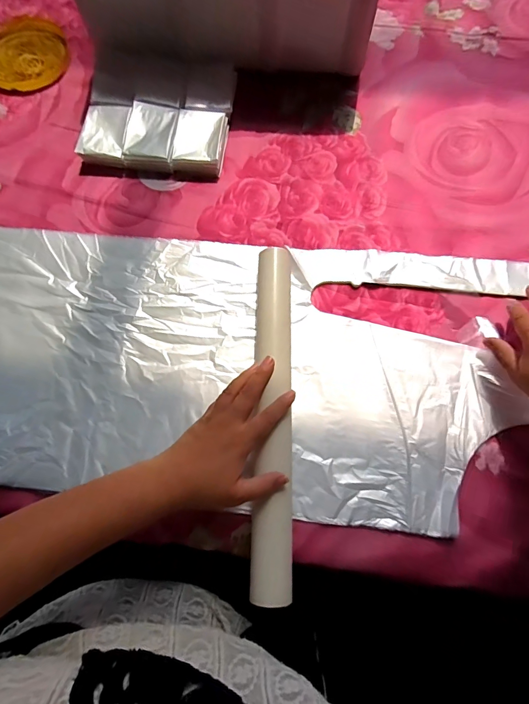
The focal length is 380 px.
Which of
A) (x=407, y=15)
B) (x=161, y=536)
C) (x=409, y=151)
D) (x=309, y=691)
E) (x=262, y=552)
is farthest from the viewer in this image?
(x=407, y=15)

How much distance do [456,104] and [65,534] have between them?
681mm

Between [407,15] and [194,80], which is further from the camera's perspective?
[407,15]

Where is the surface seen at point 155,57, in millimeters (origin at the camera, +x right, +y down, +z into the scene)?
(-142, -386, 493)

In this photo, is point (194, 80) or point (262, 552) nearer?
point (262, 552)

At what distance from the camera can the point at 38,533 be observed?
271 millimetres

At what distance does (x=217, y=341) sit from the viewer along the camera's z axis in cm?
43.8

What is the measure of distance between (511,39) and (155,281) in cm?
63.0

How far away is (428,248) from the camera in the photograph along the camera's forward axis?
18.28 inches

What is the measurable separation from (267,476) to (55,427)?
244 millimetres

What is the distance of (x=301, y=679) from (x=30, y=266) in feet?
1.661

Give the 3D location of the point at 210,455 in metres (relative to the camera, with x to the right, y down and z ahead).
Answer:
(-0.049, 0.092, 0.335)

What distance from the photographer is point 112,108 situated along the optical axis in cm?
51.0

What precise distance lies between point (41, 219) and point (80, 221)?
0.052m

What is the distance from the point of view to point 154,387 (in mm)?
425

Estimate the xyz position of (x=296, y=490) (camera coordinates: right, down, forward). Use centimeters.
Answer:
(3.2, 14.3, 38.7)

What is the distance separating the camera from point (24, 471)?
0.395 metres

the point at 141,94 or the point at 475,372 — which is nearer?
the point at 475,372

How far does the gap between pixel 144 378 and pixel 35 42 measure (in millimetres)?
552

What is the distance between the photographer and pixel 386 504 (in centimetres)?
37.9

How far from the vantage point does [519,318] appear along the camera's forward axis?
38.0 cm

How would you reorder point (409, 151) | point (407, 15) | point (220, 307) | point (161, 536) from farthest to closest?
point (407, 15), point (409, 151), point (220, 307), point (161, 536)

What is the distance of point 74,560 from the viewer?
0.939ft
